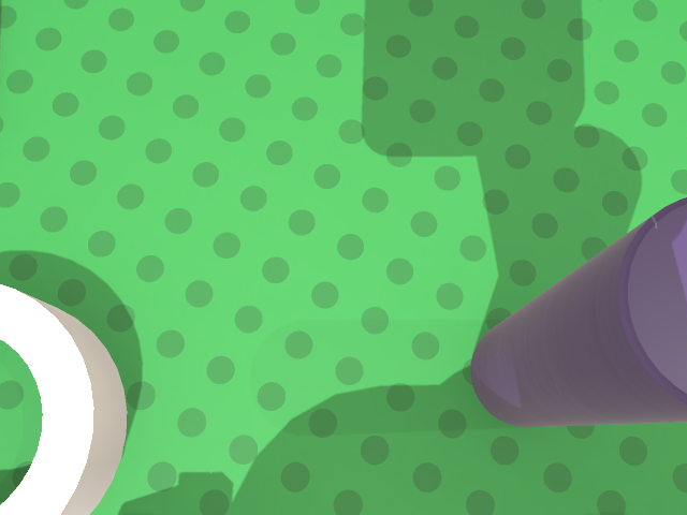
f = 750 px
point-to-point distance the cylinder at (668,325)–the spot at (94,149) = 12.0 centimetres.
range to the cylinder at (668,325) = 6.4 centimetres.
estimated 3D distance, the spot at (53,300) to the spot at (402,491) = 7.4 centimetres.
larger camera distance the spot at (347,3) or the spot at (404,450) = The spot at (347,3).
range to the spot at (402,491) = 13.6 centimetres.
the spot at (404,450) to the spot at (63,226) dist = 7.8 centimetres.
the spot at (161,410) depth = 14.0 centimetres.
